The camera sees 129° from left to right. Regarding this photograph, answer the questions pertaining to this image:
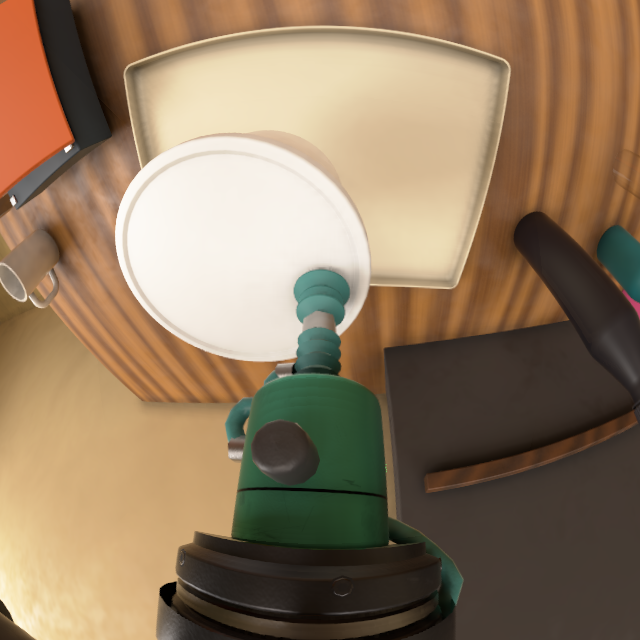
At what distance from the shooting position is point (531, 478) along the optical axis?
0.234 metres

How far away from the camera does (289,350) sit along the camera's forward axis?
6.23 inches

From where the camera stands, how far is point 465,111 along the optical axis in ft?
0.607

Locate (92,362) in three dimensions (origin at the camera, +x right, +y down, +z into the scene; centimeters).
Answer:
(-81.3, 15.2, 78.4)

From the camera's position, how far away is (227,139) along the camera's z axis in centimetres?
7.9

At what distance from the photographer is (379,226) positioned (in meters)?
0.281

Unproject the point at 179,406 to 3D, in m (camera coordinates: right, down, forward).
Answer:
(-0.329, 0.203, 0.591)

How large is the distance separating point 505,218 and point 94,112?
43.8 cm

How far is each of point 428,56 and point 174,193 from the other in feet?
0.768

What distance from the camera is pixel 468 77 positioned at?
0.161 meters

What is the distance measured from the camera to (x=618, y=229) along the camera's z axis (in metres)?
0.221

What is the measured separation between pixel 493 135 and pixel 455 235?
0.392 feet

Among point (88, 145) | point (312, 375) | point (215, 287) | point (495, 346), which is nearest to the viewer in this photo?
point (312, 375)

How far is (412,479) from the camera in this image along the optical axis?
28.1 centimetres

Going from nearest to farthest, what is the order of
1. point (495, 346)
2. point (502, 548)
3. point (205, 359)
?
point (502, 548) → point (495, 346) → point (205, 359)

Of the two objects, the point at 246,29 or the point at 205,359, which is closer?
the point at 246,29

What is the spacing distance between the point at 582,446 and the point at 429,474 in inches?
8.15

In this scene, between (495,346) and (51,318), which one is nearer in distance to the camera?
(495,346)

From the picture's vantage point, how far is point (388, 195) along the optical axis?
25.5cm

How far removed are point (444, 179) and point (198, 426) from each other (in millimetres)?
613

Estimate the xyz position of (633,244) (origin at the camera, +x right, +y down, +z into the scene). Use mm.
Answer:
(406, -98, 196)

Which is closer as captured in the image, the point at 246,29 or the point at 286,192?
the point at 286,192

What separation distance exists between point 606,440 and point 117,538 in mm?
877
